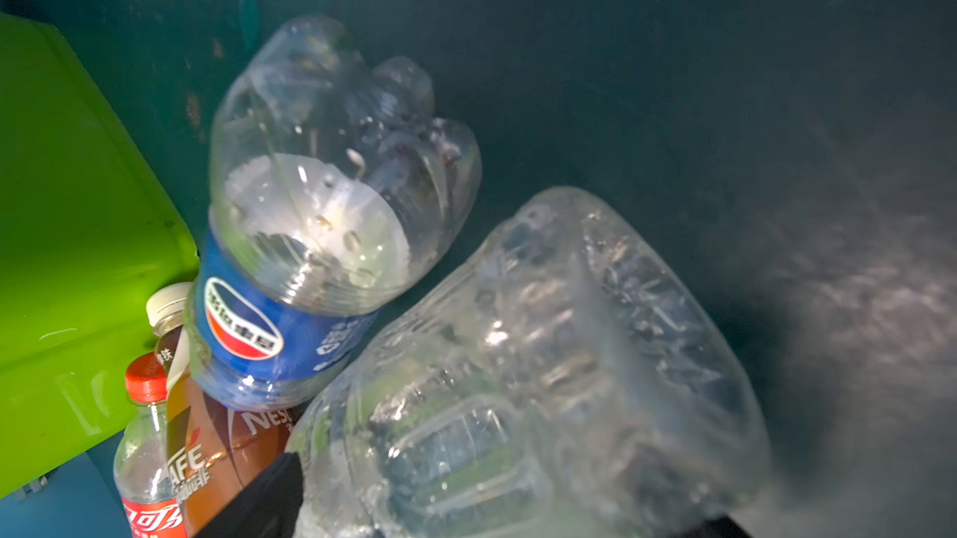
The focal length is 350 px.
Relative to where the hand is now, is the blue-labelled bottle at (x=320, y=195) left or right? Left
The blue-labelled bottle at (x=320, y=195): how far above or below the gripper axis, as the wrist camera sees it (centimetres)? Up by 6.6 centimeters
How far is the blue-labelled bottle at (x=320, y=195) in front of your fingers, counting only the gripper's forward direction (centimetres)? About 1.2 centimeters
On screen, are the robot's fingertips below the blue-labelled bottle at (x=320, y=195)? Yes
